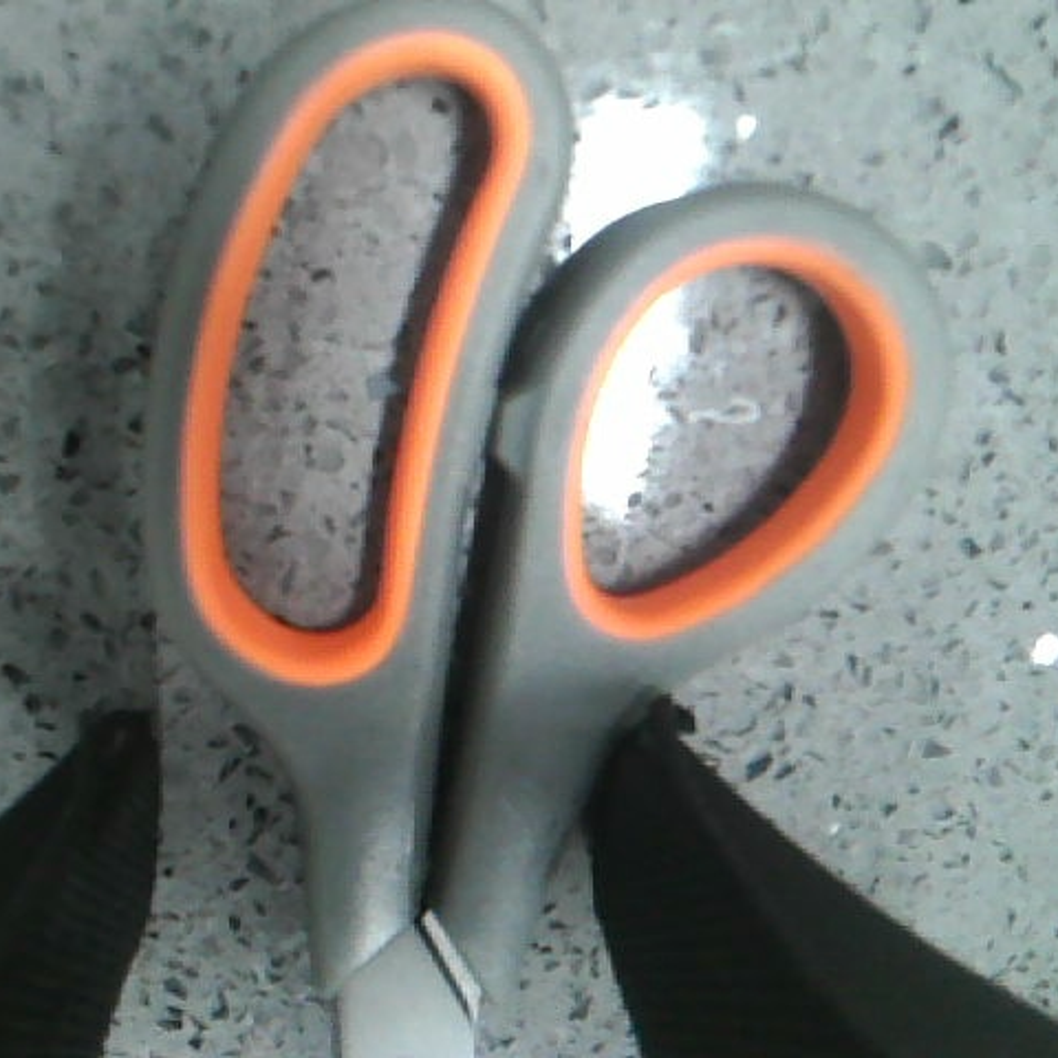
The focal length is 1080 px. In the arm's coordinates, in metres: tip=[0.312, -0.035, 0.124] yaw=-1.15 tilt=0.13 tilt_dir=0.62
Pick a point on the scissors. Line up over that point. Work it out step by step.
Scissors: at (426, 882)
Going straight down, the gripper lands at: (377, 790)
Offset right in the image: about 0.006 m
Offset up in the image: about -0.011 m
Image right, in the arm's axes = (cos(yaw), sin(yaw)) = (cos(-1.15), sin(-1.15)) = (0.408, -0.913)
Image up, in the arm's axes = (-sin(yaw), cos(yaw)) = (0.913, 0.408)
Move = offset right * image right + offset up * image up = 0.006 * (0.408, -0.913) + (-0.011) * (0.913, 0.408) = (-0.008, -0.010) m
New position = tip + move = (0.312, -0.035) + (-0.008, -0.010) = (0.304, -0.045) m
Length of the move = sqrt((-0.008)^2 + (-0.010)^2) = 0.013 m
Lined up to begin with (within 0.02 m)? 0.013 < 0.02, so yes
